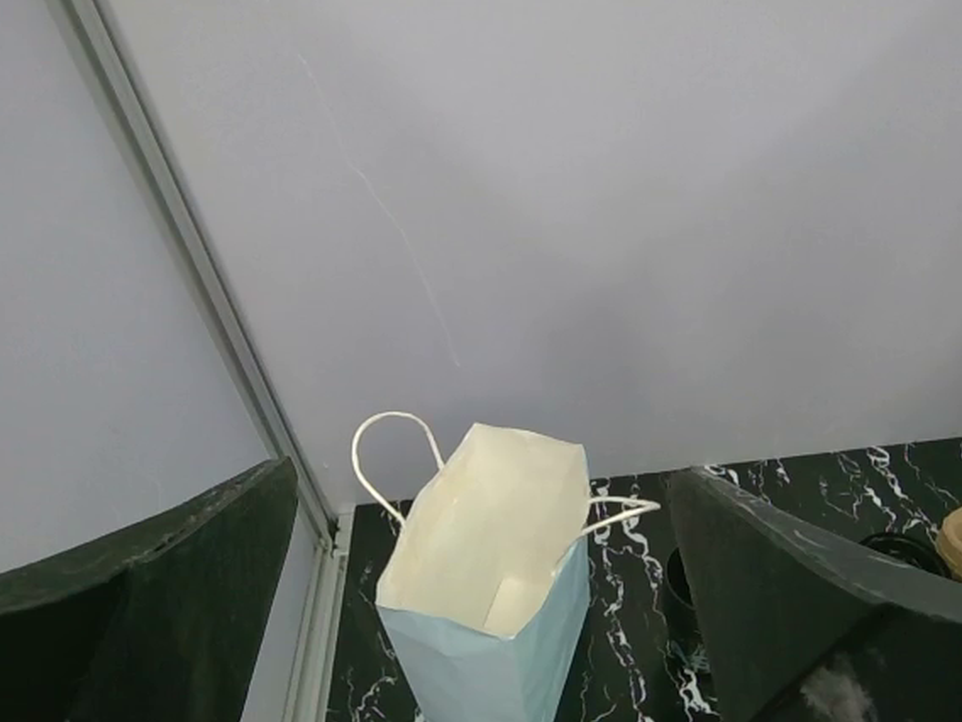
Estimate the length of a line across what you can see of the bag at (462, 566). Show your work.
True size ≈ 24.8 cm
Opposite edges: (409, 681), (525, 430)
Size in pixels = √((525 - 409)² + (681 - 430)²) = 277 px
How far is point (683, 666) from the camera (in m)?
0.712
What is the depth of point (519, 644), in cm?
48.4
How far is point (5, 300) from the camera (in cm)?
42.3
